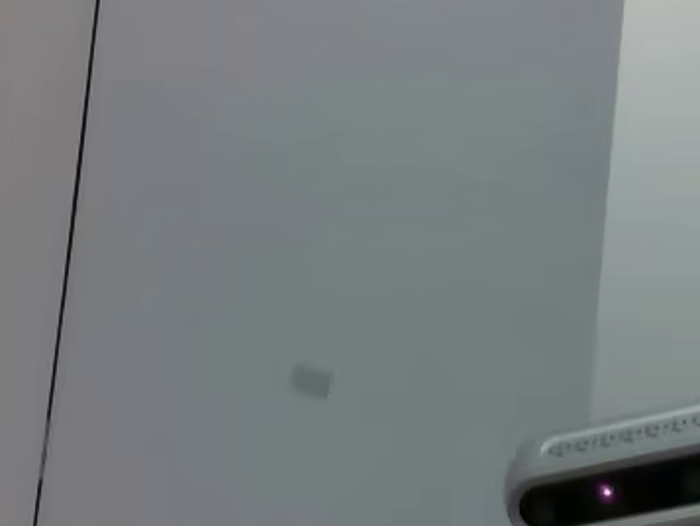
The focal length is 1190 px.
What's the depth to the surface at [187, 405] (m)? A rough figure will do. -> 0.97 m
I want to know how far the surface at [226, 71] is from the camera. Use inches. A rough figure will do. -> 38 in
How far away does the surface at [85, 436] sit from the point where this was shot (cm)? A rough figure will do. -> 98 cm
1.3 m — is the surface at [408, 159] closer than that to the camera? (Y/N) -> Y
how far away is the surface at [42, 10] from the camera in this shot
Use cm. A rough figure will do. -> 89 cm
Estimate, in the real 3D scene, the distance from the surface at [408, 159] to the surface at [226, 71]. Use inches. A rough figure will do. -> 7 in
